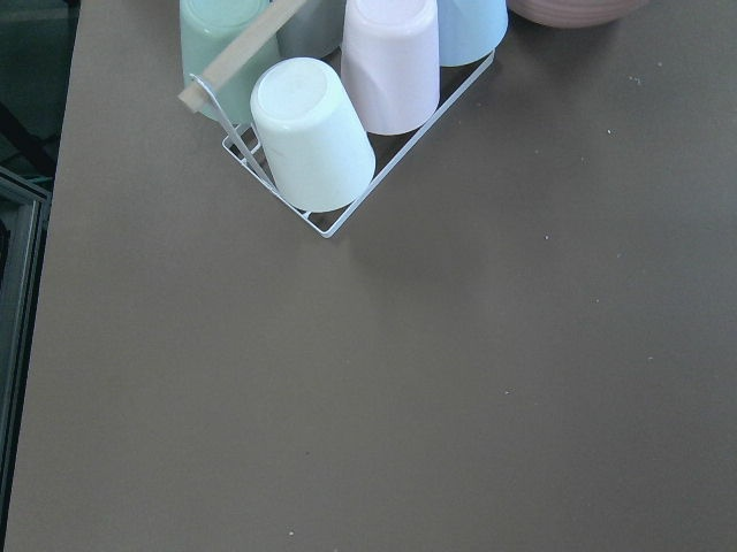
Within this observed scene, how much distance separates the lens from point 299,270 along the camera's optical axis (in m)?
0.46

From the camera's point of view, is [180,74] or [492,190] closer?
[492,190]

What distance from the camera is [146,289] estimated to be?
47.2 centimetres

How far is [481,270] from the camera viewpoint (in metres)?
0.45

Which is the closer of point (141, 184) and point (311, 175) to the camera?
point (311, 175)

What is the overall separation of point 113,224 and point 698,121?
524mm

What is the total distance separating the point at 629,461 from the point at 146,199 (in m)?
0.46

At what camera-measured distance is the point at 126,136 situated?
50.4cm

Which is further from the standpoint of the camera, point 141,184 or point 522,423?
point 141,184

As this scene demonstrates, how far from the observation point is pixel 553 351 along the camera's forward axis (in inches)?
17.03

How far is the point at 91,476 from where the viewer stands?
1.458 feet

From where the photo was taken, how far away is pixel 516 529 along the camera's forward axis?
40.9 cm

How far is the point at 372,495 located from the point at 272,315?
0.549 ft

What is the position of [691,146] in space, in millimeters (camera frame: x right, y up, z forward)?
(275, 113, 455)

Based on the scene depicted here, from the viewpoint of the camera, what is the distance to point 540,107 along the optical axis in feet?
1.55

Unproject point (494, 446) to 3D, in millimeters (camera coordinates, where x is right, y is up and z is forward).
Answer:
(99, -132, 422)

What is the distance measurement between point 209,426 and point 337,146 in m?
0.26
